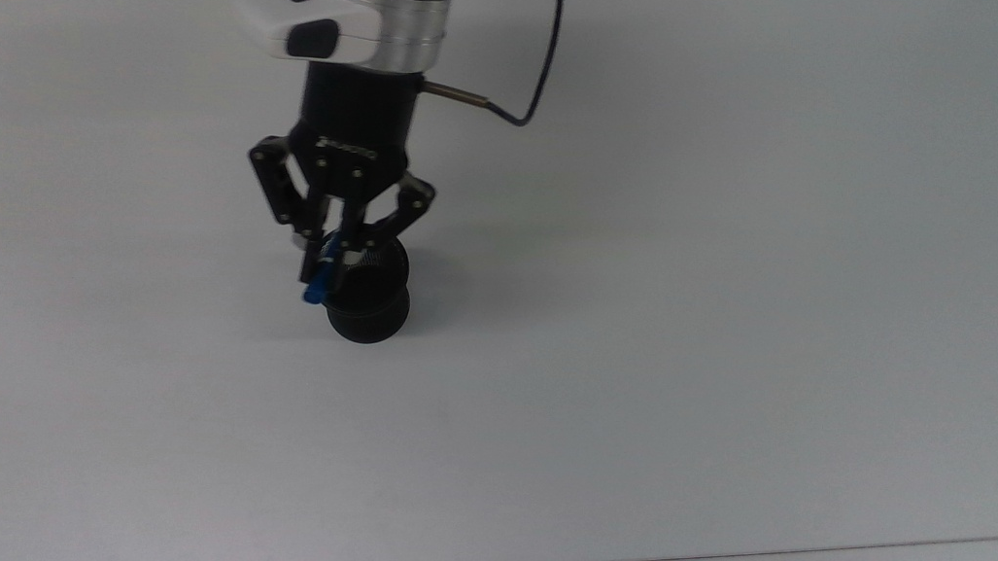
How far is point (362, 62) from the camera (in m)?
0.534
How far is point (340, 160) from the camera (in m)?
0.584
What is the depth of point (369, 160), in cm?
58.1
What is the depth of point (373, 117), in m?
0.545
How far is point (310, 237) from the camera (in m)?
0.610
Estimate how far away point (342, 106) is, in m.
0.541
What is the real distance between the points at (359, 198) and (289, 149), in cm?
5.9
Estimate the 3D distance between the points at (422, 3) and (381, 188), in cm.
13.5
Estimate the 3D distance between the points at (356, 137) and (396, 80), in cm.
4.5
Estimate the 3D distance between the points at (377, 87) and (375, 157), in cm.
6.0
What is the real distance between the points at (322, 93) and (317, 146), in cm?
5.0
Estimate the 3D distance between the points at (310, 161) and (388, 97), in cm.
7.6
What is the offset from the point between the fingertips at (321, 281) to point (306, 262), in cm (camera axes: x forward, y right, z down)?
-1.7, -0.7, -1.5
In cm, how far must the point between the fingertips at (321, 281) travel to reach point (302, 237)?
4.0
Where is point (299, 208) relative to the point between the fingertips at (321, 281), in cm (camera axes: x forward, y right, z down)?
-2.2, -1.1, -5.4
